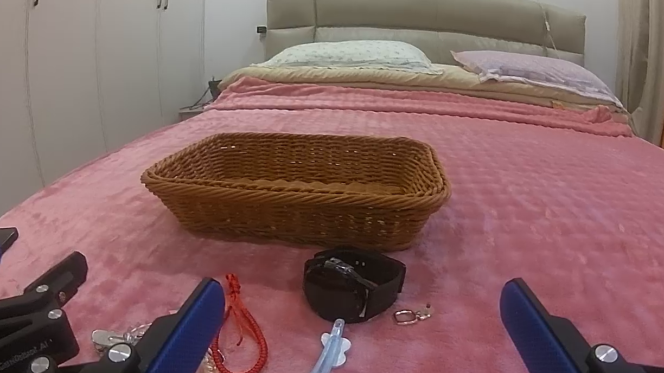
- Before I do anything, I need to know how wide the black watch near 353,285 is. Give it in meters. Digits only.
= 0.066
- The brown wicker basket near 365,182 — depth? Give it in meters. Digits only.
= 0.403
